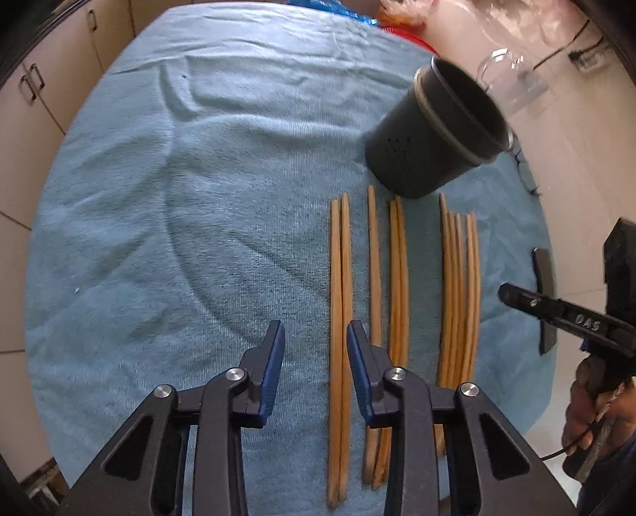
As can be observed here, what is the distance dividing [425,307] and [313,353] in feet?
0.318

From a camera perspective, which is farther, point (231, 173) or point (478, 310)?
point (478, 310)

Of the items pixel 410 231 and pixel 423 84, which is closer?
pixel 423 84

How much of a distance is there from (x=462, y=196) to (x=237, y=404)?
0.267m

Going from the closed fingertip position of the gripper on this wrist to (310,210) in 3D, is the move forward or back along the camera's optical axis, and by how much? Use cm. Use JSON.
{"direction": "forward", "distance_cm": 3.6}

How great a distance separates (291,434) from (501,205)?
345mm

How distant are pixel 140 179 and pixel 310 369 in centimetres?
17.7

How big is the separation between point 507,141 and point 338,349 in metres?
0.188

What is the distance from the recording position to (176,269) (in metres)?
0.133

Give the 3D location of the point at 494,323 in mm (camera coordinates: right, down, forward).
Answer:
(190, 62, 204)

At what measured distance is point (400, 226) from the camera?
0.598 feet

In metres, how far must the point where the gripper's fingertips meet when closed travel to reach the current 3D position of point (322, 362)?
0.034

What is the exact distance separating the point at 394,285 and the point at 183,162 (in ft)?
0.582

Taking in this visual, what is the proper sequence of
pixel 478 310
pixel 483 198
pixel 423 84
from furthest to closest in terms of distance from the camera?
pixel 483 198, pixel 478 310, pixel 423 84

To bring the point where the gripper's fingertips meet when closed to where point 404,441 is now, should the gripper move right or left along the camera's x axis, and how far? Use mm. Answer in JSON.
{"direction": "right", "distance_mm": 23}

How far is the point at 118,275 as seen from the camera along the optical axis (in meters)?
0.120

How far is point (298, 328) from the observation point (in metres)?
0.149

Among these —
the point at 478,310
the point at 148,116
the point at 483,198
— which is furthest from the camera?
the point at 483,198

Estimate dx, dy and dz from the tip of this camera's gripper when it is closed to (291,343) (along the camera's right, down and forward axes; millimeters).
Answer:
(-15, 14, 16)

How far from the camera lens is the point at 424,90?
0.361 feet

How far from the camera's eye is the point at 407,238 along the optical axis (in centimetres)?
18.7

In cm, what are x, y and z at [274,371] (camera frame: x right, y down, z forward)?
(-1.6, 4.1, 8.7)

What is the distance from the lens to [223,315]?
137mm

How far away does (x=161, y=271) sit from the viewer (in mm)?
130

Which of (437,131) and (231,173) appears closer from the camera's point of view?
(437,131)

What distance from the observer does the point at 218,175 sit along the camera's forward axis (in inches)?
5.97

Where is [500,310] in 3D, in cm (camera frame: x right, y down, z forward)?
(20.4, 5.1, 21.0)
